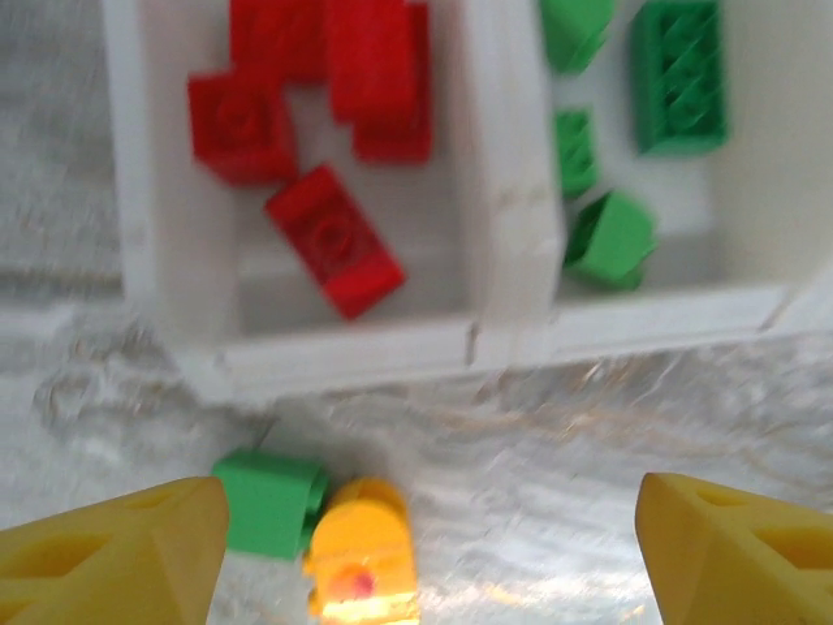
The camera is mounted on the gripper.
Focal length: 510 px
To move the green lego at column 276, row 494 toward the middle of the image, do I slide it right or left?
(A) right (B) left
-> (A)
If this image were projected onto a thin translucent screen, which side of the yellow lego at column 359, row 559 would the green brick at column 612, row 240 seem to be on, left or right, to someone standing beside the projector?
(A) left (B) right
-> (B)
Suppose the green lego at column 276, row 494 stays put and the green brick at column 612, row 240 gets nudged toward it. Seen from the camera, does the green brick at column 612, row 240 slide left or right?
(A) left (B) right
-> (A)
